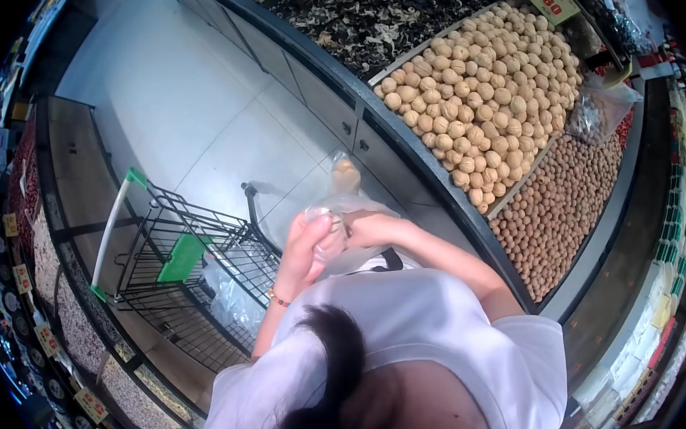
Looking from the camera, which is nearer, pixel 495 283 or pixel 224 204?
pixel 495 283

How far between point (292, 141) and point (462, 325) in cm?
128.3

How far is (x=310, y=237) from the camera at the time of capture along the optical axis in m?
0.253

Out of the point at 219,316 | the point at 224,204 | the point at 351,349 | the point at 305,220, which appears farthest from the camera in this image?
the point at 224,204

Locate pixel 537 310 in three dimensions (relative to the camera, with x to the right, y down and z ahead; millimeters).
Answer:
(580, 282, 514)

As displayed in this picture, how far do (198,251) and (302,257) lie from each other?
72.7 cm

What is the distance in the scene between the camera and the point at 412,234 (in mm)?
401

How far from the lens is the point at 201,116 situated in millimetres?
1229

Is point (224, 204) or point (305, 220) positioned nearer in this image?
point (305, 220)

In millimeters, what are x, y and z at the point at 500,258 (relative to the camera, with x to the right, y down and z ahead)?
(393, 108, 511)

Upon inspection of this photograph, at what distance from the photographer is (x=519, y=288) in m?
0.514

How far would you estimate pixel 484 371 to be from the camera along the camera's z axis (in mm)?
156

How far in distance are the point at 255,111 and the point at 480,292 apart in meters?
1.398

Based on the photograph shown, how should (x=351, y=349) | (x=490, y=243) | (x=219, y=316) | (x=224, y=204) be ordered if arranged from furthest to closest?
1. (x=224, y=204)
2. (x=219, y=316)
3. (x=490, y=243)
4. (x=351, y=349)

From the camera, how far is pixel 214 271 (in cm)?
86.6

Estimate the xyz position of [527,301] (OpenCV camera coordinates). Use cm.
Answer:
(52.6, 24.4, 51.7)

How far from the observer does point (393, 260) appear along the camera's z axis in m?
0.418

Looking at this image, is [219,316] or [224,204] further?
[224,204]

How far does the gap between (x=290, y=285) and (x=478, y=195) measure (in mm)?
428

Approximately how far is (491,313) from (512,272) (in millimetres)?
262

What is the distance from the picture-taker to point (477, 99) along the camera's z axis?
0.407 meters

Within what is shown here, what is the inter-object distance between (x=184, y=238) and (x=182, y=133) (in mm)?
920

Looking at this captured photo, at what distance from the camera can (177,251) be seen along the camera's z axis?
2.253 ft
